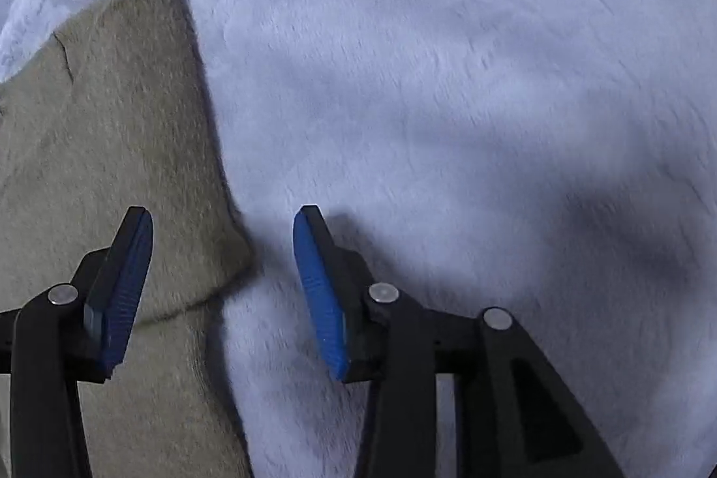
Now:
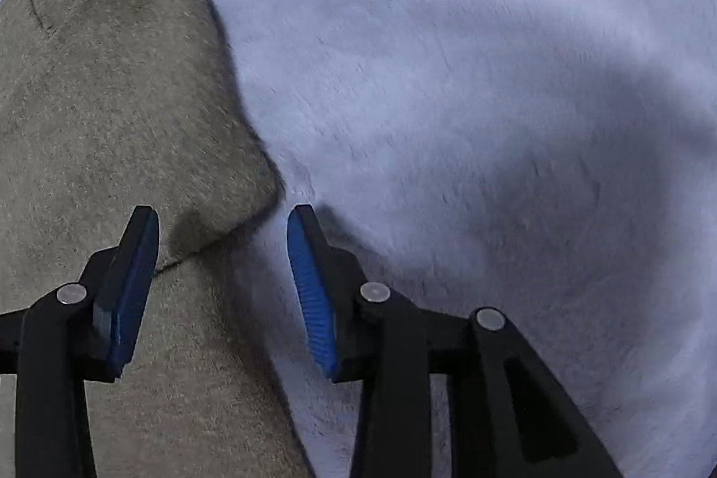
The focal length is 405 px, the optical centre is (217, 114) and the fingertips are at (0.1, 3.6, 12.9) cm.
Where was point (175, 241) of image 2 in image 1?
[163, 295]
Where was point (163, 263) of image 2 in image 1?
[152, 313]
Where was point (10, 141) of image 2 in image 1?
[36, 186]
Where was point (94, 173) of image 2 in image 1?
[102, 228]
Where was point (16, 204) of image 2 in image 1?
[40, 243]
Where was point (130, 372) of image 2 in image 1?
[122, 399]
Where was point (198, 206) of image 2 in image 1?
[184, 265]
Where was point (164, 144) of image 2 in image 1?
[159, 210]
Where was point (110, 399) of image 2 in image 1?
[103, 419]
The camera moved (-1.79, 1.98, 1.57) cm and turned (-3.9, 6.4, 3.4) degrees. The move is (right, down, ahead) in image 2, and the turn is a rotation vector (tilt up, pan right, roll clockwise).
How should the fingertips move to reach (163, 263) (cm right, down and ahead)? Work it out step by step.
In image 1: (152, 313)
Lens distortion: large, but it mostly cancels out here
With the camera's turn undone = (152, 313) rotated by (3.9, -6.4, -3.4) degrees = (119, 289)
Shift in x = 119 - 163 = -44 px
Pixels from centre = 119 - 217 = -98 px
Depth = (focal length · move right - pixels from centre · move ahead) / shift = (405 · (-1.79) - (-98) · 1.57) / (-44) = (-724.95 - (-153.86)) / (-44) = -571.09 / (-44) = 13.0 cm
Right of the camera ≈ -1.8 cm
Down from the camera ≈ 5.0 cm
Offset = (right, down, depth) - fingertips = (-1.8, 5.0, 13.0) - (0.1, 3.6, 12.9) = (-1.9, 1.4, 0.1) cm
Between the fingers? maybe
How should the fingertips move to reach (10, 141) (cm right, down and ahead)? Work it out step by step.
In image 1: (36, 186)
Lens distortion: too large to triangulate
Depth by eye ≈ 21.8 cm
Right of the camera ≈ -12.3 cm
Down from the camera ≈ 1.6 cm
Offset = (right, down, depth) - fingertips = (-12.3, 1.6, 21.8) - (0.1, 3.6, 12.9) = (-12.4, -2.0, 8.9) cm
Between the fingers? no
